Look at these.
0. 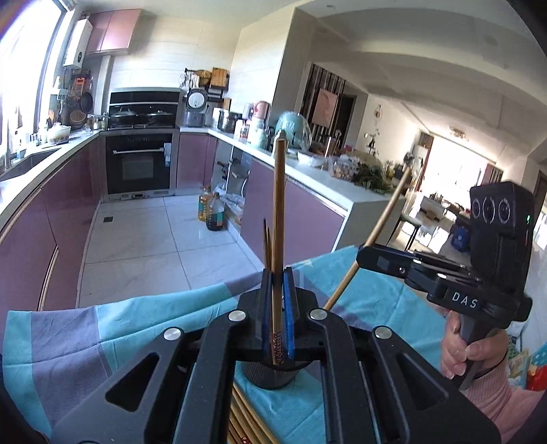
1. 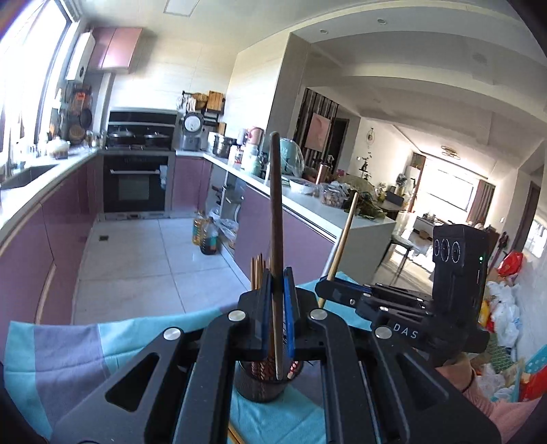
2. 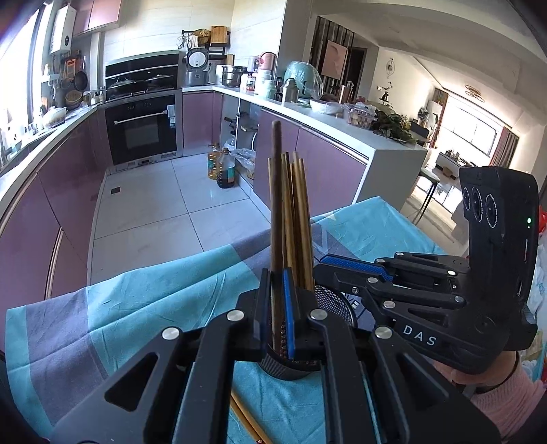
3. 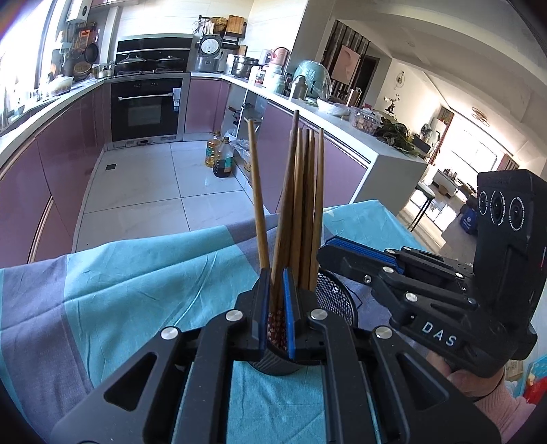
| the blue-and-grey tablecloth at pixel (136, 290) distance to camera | 0.20 m |
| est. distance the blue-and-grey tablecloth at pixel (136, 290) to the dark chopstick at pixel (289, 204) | 0.20 m |
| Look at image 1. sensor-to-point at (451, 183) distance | 4.14 m |
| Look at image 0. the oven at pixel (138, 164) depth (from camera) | 1.83 m |
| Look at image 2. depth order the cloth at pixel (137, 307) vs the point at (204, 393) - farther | the cloth at pixel (137, 307) |
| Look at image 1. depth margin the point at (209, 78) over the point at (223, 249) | 0.41 m |
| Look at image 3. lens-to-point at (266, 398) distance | 0.16 m |
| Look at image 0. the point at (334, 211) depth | 0.83 m |
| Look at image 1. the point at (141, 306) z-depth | 1.06 m |
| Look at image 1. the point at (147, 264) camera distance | 1.45 m |
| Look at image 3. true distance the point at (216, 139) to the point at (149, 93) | 0.93 m |
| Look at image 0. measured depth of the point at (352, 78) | 3.30 m |
